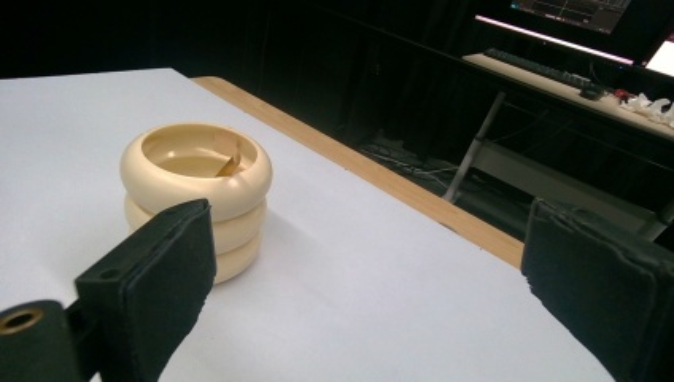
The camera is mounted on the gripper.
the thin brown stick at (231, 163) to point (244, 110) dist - 41 centimetres
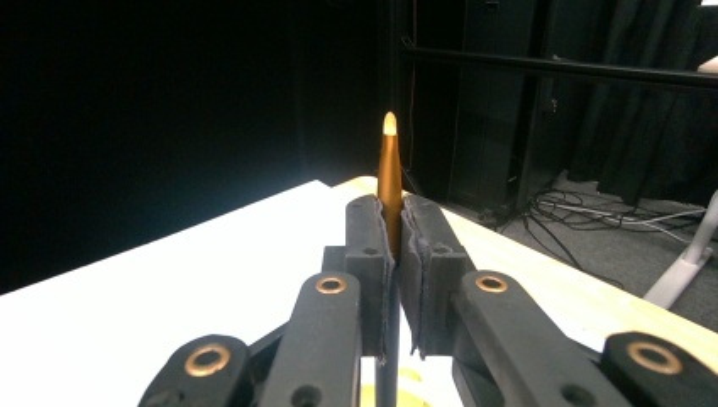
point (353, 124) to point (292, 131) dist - 25 centimetres
